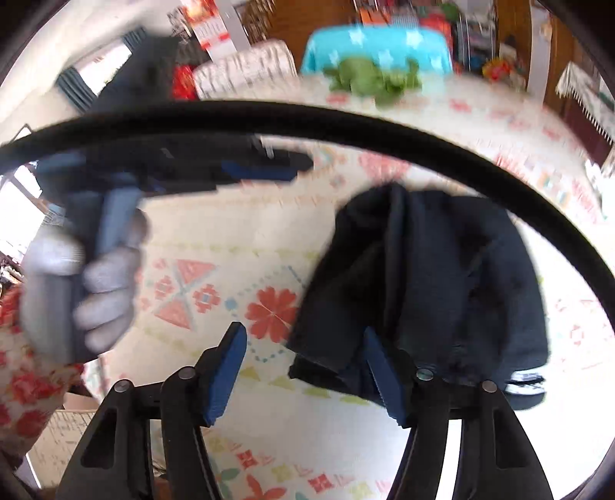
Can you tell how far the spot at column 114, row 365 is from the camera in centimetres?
about 22.4 cm

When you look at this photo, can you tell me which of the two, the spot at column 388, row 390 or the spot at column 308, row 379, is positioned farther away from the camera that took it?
the spot at column 308, row 379

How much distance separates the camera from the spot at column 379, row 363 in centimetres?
about 9.1 cm

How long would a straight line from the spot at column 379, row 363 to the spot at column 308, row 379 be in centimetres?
about 8.7 cm

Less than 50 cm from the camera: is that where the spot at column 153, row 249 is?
yes

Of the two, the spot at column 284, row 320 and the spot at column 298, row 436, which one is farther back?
the spot at column 284, row 320

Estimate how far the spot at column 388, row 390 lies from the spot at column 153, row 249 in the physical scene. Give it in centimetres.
about 34.8 cm

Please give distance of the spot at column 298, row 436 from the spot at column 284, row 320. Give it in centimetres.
about 10.1 cm

